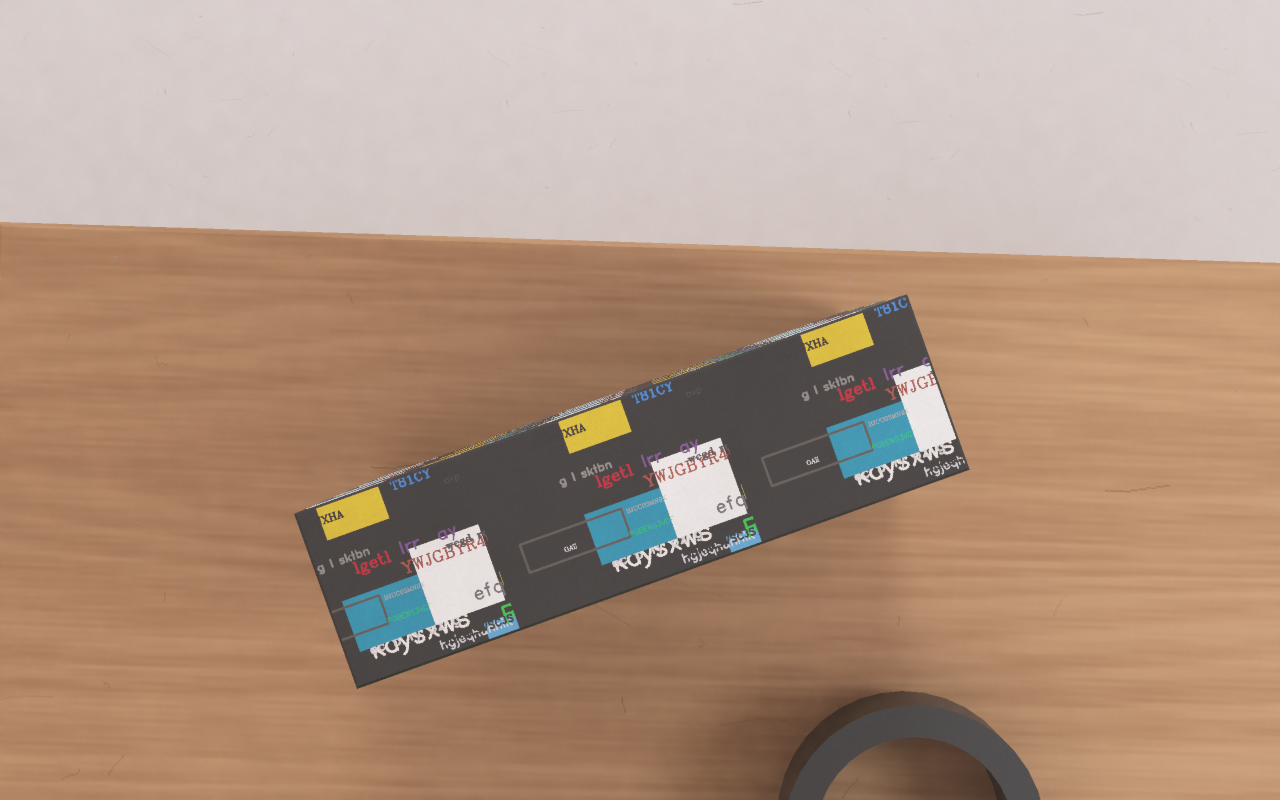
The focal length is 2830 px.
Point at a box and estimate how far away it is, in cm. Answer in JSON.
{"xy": [631, 489], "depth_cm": 85.7}
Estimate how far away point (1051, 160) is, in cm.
184.5
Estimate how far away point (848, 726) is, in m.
1.082
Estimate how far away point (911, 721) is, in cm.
108.2
